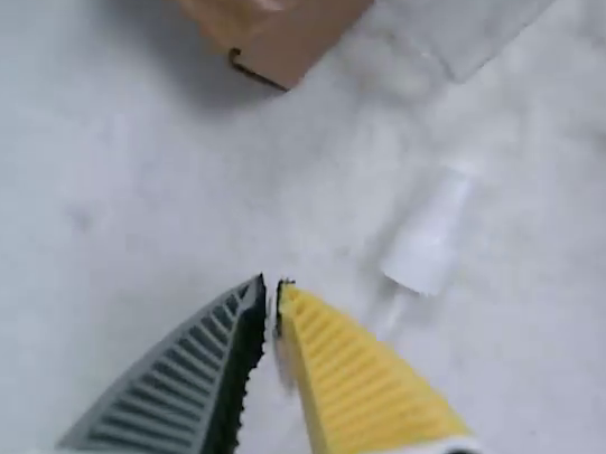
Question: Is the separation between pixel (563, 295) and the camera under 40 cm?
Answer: Yes.

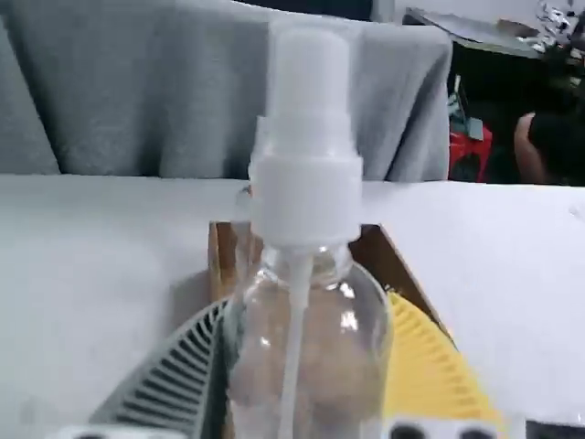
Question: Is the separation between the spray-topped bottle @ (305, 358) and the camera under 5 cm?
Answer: No.

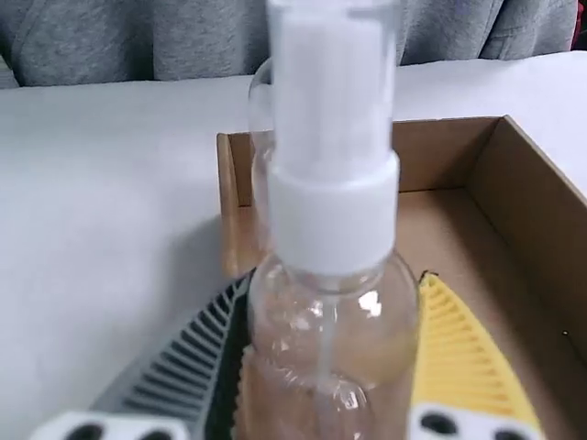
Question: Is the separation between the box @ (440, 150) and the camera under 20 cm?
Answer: No.

